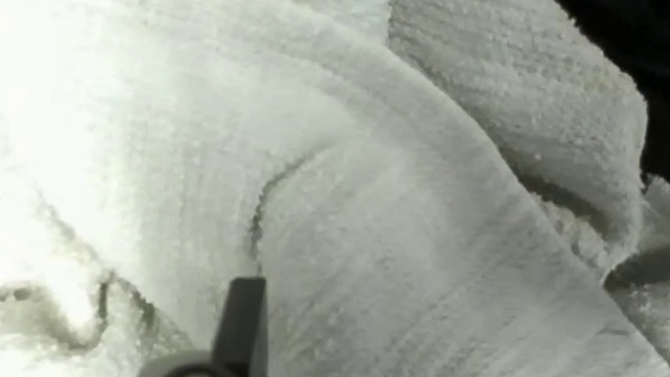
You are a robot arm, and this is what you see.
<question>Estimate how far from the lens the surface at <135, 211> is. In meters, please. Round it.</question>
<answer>0.18m.</answer>
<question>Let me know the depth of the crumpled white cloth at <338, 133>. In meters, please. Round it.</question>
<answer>Roughly 0.17m from the viewpoint.</answer>
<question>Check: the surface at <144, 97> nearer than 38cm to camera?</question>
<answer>yes</answer>
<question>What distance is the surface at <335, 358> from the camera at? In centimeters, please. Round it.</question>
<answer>Roughly 18cm.</answer>
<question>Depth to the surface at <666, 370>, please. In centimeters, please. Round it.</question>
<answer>The depth is 17cm.</answer>
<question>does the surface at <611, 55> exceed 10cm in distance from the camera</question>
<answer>yes</answer>
